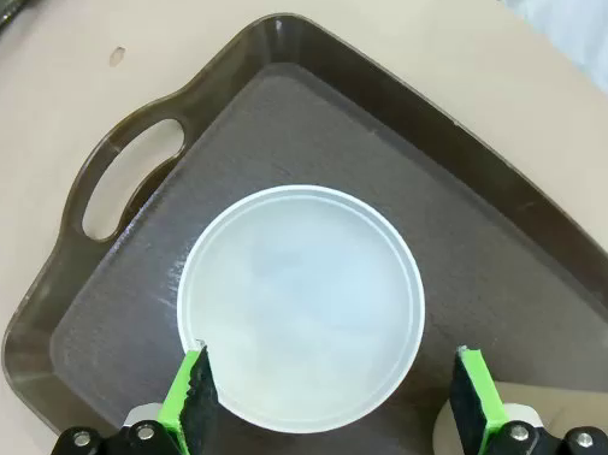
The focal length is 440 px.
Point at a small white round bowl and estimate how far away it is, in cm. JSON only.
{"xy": [297, 299], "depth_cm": 22.7}
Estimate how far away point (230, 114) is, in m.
0.258
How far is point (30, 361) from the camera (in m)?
0.207
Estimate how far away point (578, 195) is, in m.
0.287
